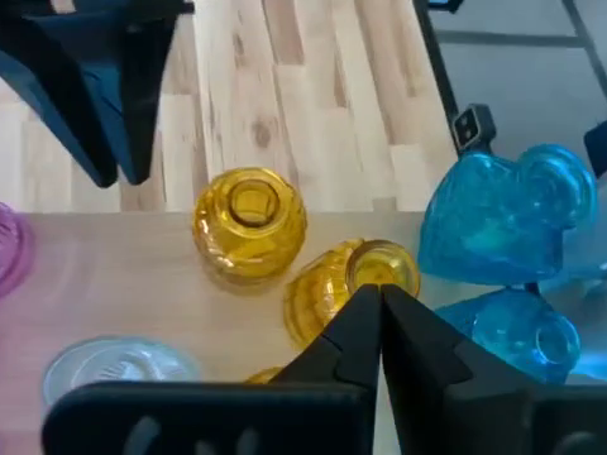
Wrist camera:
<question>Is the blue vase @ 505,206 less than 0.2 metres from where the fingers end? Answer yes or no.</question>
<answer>Yes</answer>
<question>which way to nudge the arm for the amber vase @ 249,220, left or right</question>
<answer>Left</answer>
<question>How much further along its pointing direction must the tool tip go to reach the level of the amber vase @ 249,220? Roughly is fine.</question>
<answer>0.09 metres</answer>
